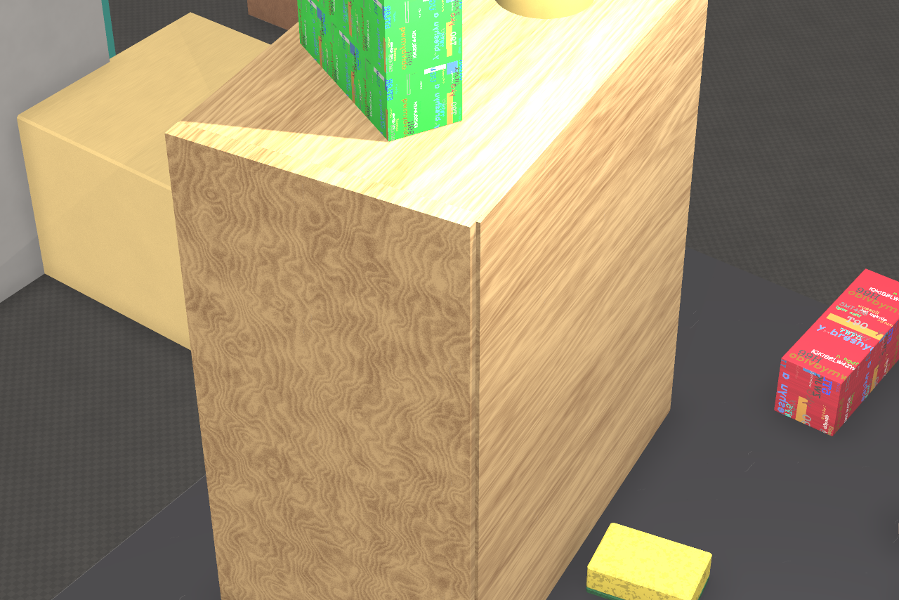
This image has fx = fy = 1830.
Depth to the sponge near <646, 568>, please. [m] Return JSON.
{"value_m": 1.72}
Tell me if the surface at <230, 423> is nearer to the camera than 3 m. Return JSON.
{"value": true}
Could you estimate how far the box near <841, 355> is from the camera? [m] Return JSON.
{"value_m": 1.90}
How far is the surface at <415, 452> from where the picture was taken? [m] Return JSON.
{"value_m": 1.47}
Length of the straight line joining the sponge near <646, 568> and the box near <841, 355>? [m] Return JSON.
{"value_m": 0.35}
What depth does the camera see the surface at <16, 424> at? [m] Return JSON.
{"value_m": 2.84}
